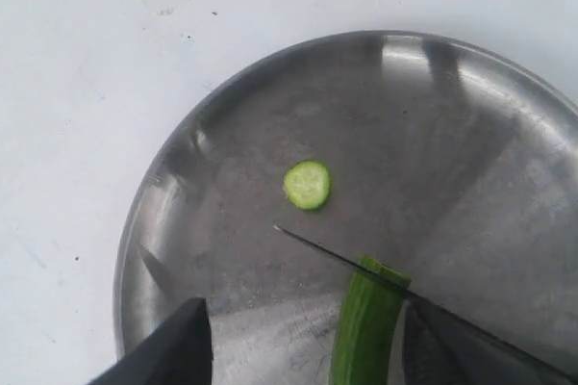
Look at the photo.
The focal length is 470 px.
1. fingertips to the slim all-black kitchen knife, forward component along the gripper's axis only?
10.9 cm
2. Report fingertip-to-slender green chilli range.
8.8 cm
3. Give the lateral move that would center the gripper on the slim all-black kitchen knife.
0.9 cm to the right
